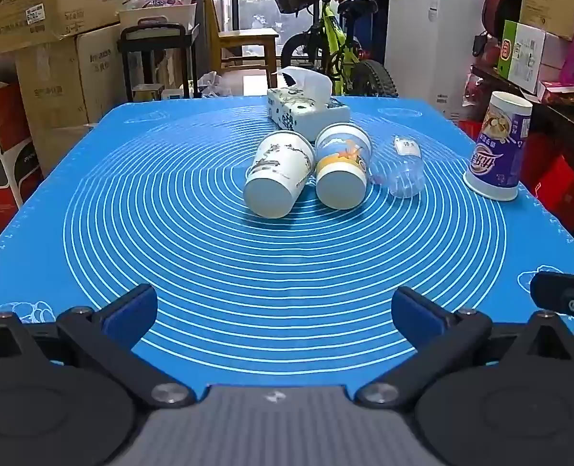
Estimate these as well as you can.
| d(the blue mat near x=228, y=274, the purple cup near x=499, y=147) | 34.1cm |
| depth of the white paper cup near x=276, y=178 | 33.1cm |
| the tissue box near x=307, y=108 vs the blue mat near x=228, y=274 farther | the tissue box |
